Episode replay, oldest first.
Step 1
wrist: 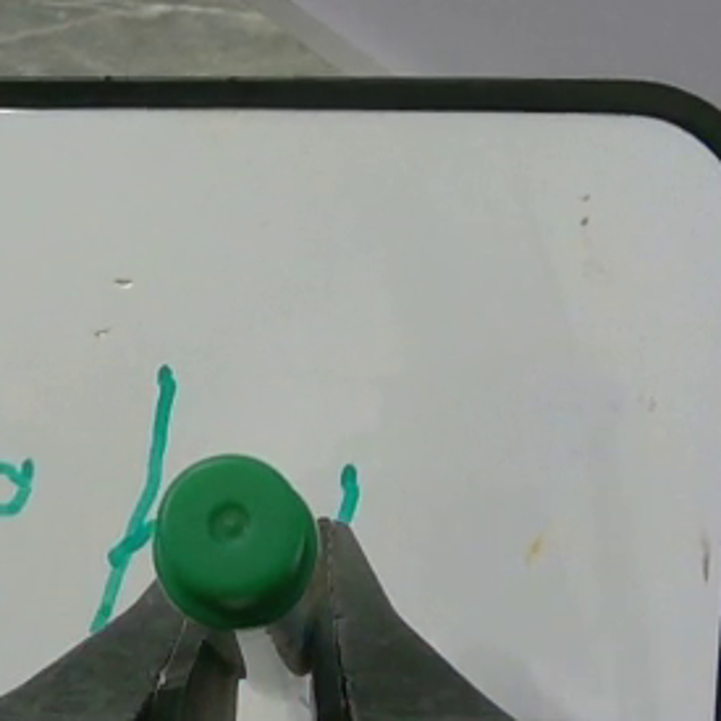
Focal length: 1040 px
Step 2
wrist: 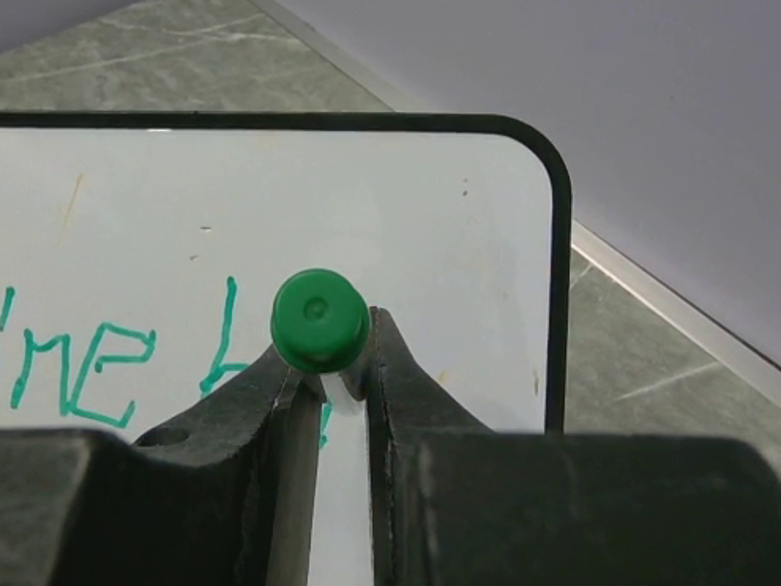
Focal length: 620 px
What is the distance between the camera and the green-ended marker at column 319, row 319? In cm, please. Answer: Depth: 9.5 cm.
